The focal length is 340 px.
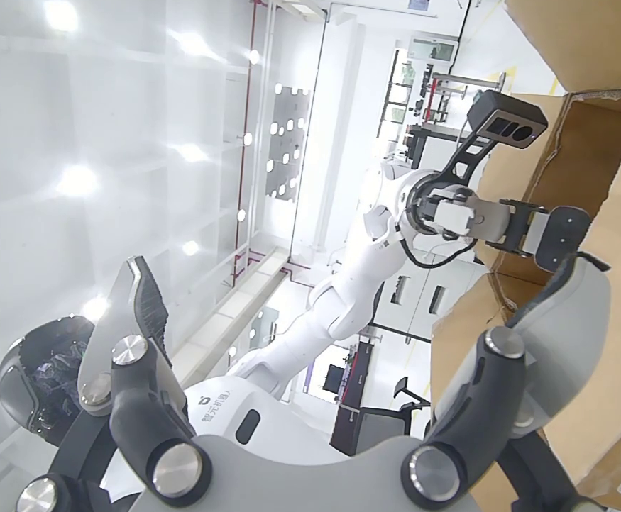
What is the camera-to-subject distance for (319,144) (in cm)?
589.0

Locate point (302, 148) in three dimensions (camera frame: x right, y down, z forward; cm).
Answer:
(-18.6, -183.7, 603.0)

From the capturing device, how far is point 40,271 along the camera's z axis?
3.59 meters

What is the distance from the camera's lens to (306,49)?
17.491ft

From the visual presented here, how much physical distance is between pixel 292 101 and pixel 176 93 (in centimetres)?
215.8

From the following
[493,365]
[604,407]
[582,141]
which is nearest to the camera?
[493,365]

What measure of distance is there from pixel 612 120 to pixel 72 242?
4.55 m

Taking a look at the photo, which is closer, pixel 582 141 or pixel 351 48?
pixel 582 141

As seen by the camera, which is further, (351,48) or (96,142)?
(351,48)

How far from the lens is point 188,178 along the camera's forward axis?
15.904 feet

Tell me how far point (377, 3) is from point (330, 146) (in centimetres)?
232.7

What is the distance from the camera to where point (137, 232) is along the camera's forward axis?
4419 mm

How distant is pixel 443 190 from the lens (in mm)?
353

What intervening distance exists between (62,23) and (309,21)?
3567 mm

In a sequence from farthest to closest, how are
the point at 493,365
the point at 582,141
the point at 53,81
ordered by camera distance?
the point at 53,81, the point at 582,141, the point at 493,365

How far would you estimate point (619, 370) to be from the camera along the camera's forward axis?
0.623 ft

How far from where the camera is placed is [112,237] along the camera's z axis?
13.604 ft

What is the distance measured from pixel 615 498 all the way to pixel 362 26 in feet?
19.62

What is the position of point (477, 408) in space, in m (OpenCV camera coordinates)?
(0.030, 0.028, 0.065)

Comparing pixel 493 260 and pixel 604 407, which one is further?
pixel 493 260

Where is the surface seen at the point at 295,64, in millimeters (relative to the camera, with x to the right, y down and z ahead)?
(-292, -3168, 5496)

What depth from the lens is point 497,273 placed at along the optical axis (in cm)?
44.6
